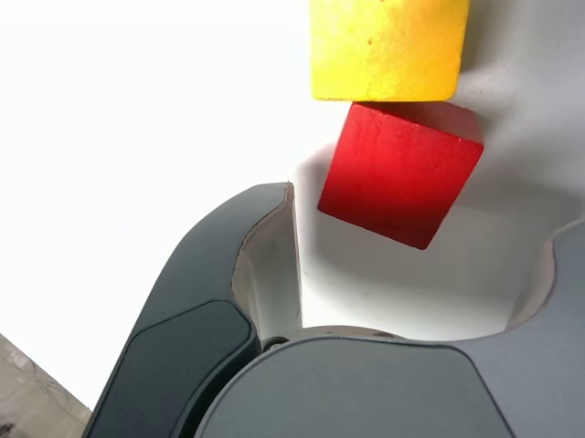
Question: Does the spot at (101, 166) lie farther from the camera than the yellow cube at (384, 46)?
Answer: Yes

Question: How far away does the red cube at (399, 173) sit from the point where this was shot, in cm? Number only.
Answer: 11.1

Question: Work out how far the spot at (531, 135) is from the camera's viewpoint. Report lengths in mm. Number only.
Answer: 128

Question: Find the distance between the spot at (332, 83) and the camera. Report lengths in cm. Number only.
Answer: 10.4

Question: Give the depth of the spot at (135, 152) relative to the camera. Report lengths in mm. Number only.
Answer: 194

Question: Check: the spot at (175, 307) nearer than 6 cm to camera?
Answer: No

